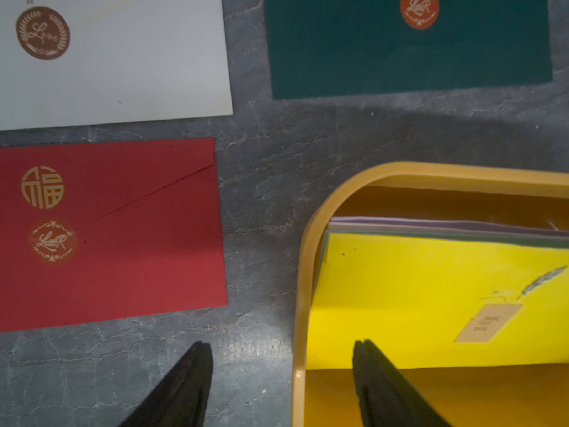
With the least rotation, the arm should get the red envelope near (119, 251) off the edge of the image. Should the camera yaw left or right?
(A) right
(B) left

(A)

To push the white envelope near (108, 73) off the nearer of the photo's left and right edges, which side of it do I poke, right or left?
(A) right
(B) left

(A)

Is the red envelope near (119, 251) less or more of a hazard to an arm working on the right side of the view than to one on the left?
(A) more
(B) less

(B)

Sweeping your gaze from the left side of the picture, which of the white envelope near (108, 73) or the green envelope near (407, 56) would you notice earlier?
(A) the green envelope
(B) the white envelope

(B)

